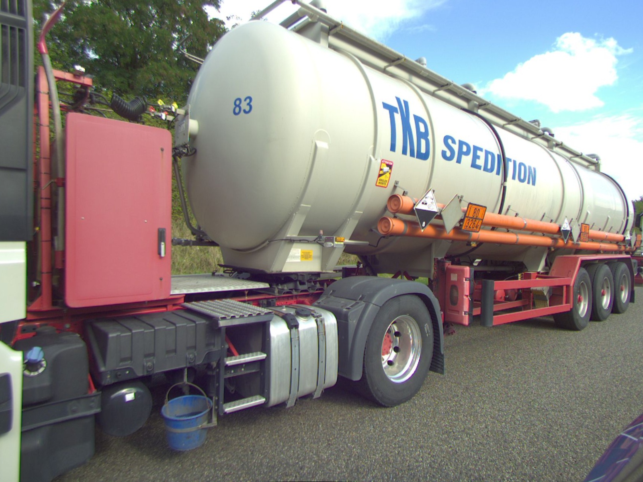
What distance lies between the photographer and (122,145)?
2375 millimetres

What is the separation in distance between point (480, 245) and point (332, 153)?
3.60 m

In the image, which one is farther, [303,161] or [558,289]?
[558,289]

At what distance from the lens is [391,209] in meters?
3.85

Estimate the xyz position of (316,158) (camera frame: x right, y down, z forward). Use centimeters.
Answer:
(-5, -65, 326)

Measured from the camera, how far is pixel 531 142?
6.40m

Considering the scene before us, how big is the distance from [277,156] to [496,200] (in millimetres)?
3397

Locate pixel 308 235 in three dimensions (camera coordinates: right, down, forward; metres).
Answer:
(-0.12, -0.05, 3.71)

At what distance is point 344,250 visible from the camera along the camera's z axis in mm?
4020

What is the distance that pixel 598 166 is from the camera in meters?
9.73

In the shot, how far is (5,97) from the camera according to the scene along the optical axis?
1.76 m

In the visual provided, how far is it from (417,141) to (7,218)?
345 centimetres

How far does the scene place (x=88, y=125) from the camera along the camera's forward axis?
224 cm

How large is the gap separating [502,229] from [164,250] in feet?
16.0

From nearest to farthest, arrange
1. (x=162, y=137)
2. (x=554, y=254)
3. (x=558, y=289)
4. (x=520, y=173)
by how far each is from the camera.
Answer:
(x=162, y=137) → (x=520, y=173) → (x=558, y=289) → (x=554, y=254)

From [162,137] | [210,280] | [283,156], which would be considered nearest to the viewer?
[162,137]

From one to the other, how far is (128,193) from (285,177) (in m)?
1.21

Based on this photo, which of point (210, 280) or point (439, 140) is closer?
point (210, 280)

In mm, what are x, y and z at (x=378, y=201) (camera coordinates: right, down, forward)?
(559, -374, 3942)

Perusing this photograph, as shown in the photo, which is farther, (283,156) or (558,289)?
(558,289)

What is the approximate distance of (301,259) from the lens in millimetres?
3904

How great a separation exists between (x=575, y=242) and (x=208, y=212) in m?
6.15

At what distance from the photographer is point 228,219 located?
3.63 meters
